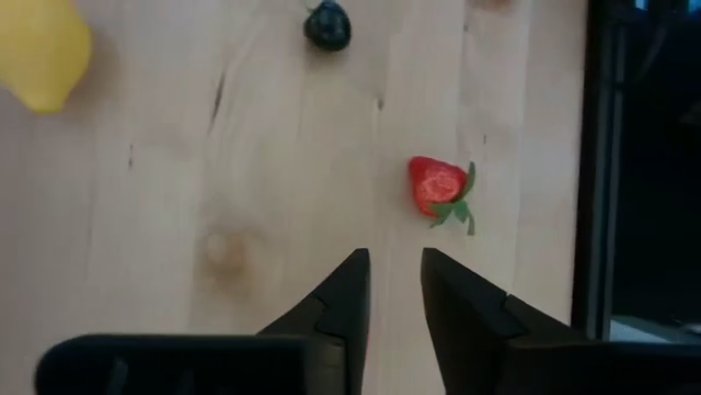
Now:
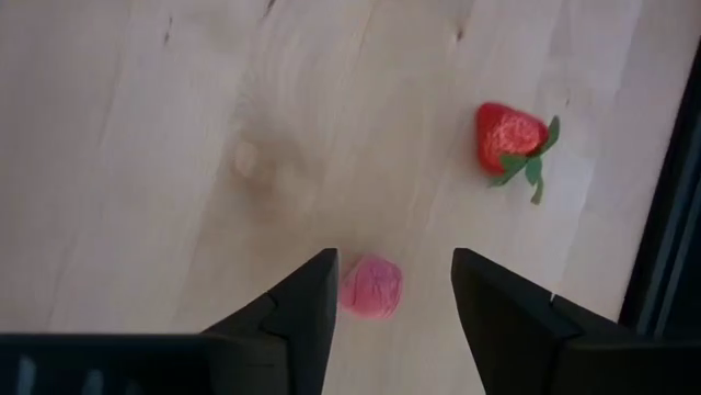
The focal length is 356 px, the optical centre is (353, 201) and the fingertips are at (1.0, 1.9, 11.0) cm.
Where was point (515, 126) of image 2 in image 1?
[437, 179]
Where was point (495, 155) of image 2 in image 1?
[426, 204]
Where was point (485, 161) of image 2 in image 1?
[421, 208]
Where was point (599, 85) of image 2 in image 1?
[508, 120]
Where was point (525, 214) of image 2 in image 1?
[466, 246]
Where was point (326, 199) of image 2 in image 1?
[292, 268]
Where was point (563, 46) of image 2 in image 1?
[471, 93]
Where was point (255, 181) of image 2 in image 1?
[227, 266]
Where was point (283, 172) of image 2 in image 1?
[250, 253]
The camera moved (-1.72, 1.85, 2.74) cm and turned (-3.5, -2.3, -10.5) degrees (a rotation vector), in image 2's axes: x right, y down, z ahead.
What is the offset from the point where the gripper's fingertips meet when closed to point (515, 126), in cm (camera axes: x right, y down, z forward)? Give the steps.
In image 1: (437, 179)
Lens distortion: small
Without the rotation = (437, 179) rotated by (3.5, 2.3, 10.5) degrees = (457, 174)
Shift in x = 457 - 515 = -58 px
Pixels from centre = 457 - 353 = 104 px
Depth = (focal length · move right - pixels from centre · move ahead) / shift = (356 · (-1.72) - 104 · 2.74) / (-58) = (-612.32 - 284.96) / (-58) = -897.28 / (-58) = 15.5 cm
Right of the camera = (x - centre x) · depth / focal length = (515 - 353) · 15.5 / 356 = 7.1 cm
Down from the camera = (y - centre y) · depth / focal length = (126 - 201) · 15.5 / 356 = -3.3 cm
Offset = (right, down, depth) - fingertips = (7.1, -3.3, 15.5) - (1.0, 1.9, 11.0) = (6.1, -5.2, 4.5) cm
Between the fingers? no
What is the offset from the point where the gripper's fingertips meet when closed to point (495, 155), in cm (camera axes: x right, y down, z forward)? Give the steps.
In image 1: (426, 204)
Lens distortion: small
Without the rotation = (426, 204) rotated by (3.5, 2.3, 10.5) degrees = (441, 197)
Shift in x = 441 - 495 = -54 px
Pixels from centre = 441 - 353 = 88 px
Depth = (focal length · move right - pixels from centre · move ahead) / shift = (356 · (-1.72) - 88 · 2.74) / (-54) = (-612.32 - 241.12) / (-54) = -853.44 / (-54) = 15.8 cm
Right of the camera = (x - centre x) · depth / focal length = (495 - 353) · 15.8 / 356 = 6.3 cm
Down from the camera = (y - centre y) · depth / focal length = (155 - 201) · 15.8 / 356 = -2.0 cm
Offset = (right, down, depth) - fingertips = (6.3, -2.0, 15.8) - (1.0, 1.9, 11.0) = (5.3, -3.9, 4.8) cm
Between the fingers? no
